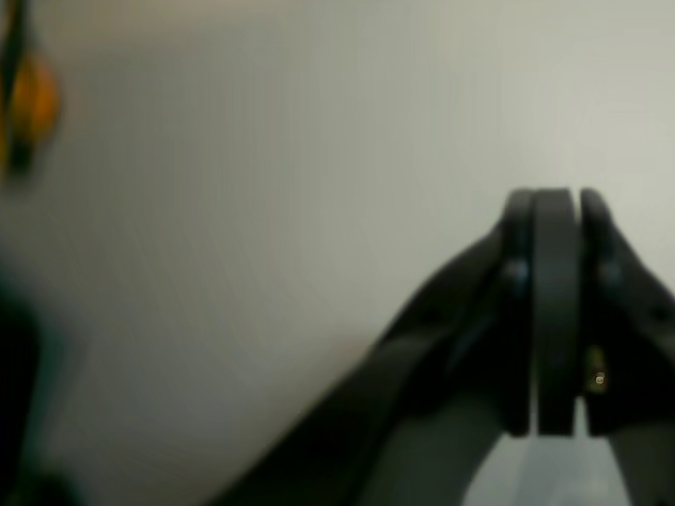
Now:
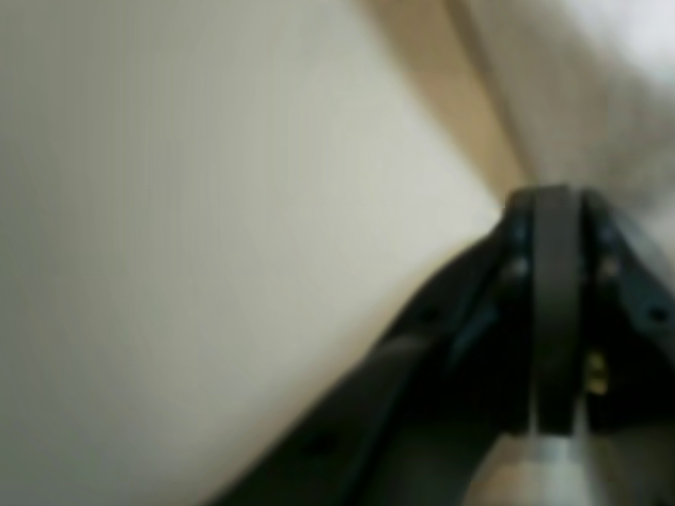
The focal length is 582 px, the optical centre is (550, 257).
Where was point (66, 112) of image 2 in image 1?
[541, 38]
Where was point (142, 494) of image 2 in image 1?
hidden
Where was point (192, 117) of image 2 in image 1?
[634, 44]
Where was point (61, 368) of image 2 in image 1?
hidden
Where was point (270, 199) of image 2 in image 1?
out of view
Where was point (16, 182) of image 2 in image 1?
[502, 84]
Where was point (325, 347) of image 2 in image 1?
out of view
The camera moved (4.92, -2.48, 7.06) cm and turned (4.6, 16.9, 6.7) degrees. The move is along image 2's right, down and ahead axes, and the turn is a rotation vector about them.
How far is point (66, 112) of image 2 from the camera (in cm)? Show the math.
In image 1: (541, 38)
Lens distortion: small
With the camera's turn undone = (541, 38) rotated by (-4.6, -16.9, -6.7) degrees = (342, 92)
Shift in x = 342 - 66 = 276 px
Pixels from centre = 342 - 550 = -208 px
Depth = (focal length * move right - pixels from centre * move ahead) / shift = (582 * 4.92 - (-208) * 7.06) / 276 = (2863.44 - (-1468.48)) / 276 = 4331.92 / 276 = 15.7 cm
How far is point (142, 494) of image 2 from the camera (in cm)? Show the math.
In image 1: hidden, so can't triangulate
Depth by eye: about 14.5 cm
